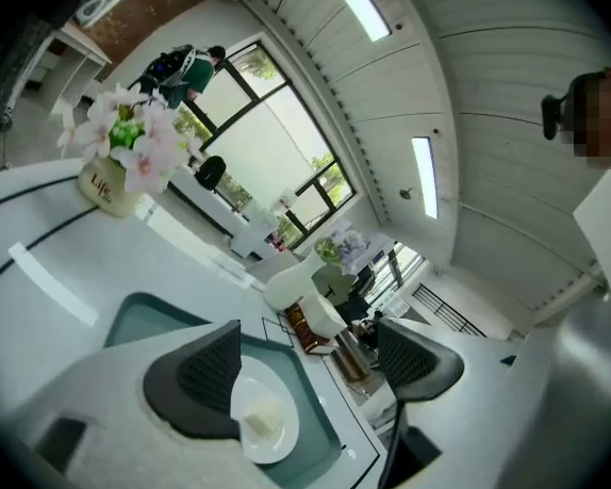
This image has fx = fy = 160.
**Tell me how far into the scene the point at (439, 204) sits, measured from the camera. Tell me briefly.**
The depth of the point at (439, 204) is 204.2 centimetres.

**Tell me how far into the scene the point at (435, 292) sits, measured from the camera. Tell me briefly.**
The depth of the point at (435, 292) is 545.6 centimetres.

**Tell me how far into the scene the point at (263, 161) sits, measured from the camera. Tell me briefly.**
The depth of the point at (263, 161) is 256.0 centimetres.

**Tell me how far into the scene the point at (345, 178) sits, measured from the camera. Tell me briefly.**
The depth of the point at (345, 178) is 332.5 centimetres.

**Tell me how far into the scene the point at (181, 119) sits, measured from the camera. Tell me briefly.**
The depth of the point at (181, 119) is 171.5 centimetres.

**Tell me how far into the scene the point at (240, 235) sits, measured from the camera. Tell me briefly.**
The depth of the point at (240, 235) is 242.3 centimetres.

